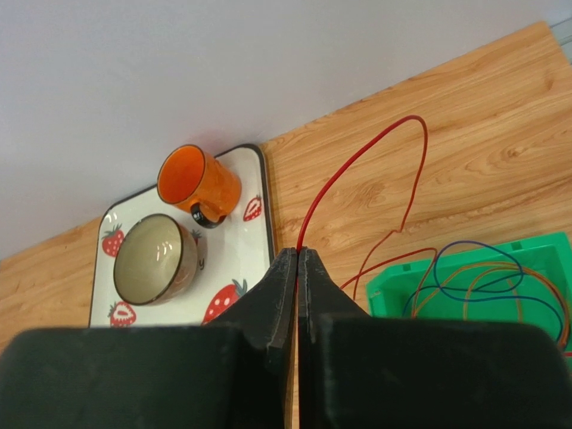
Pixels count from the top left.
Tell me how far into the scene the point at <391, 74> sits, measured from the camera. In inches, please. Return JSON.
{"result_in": 19.1}
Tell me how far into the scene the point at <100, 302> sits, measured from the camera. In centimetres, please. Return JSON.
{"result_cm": 64.3}
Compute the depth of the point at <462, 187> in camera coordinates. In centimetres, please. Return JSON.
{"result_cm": 41.4}
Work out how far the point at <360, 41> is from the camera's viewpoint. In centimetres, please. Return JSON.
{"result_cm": 43.6}
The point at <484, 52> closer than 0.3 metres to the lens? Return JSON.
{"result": false}
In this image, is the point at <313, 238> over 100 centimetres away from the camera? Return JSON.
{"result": false}
